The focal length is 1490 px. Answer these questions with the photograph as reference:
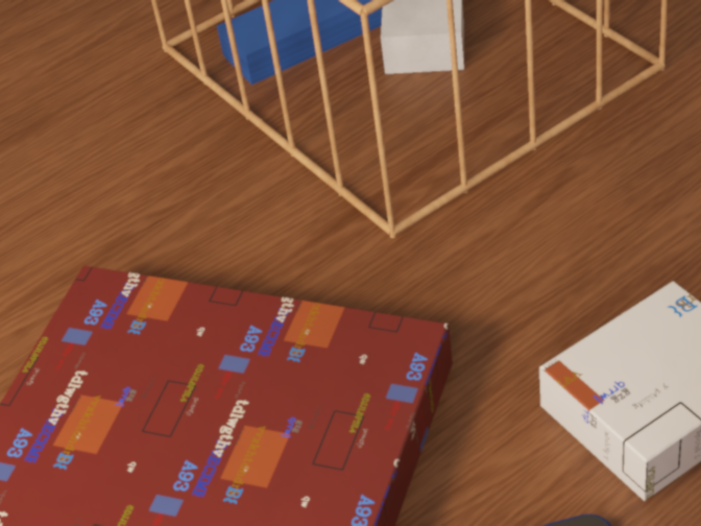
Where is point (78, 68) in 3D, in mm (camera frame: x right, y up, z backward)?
(-169, 121, -933)

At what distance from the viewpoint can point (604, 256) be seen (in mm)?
768

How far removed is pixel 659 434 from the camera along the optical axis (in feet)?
2.126

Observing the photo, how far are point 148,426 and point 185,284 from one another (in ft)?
0.293

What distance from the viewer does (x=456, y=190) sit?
808 millimetres

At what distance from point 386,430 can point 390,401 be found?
0.055ft

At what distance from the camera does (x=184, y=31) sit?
94.8 centimetres

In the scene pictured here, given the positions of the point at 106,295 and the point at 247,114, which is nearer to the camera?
the point at 106,295

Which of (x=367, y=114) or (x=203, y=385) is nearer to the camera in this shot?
(x=203, y=385)

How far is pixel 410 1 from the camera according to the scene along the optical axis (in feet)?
2.946

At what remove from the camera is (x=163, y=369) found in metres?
0.707

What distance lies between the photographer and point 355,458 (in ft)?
2.156

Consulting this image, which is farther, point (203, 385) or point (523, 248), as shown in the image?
point (523, 248)

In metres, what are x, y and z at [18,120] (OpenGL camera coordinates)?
(-0.200, 0.086, -0.903)

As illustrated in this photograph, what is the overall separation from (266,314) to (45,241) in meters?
0.166

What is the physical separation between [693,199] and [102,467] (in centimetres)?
34.0

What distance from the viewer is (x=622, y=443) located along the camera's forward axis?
0.650m

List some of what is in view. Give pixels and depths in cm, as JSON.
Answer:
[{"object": "box", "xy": [659, 388], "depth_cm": 66.6}, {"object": "block", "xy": [419, 36], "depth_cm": 87.4}]
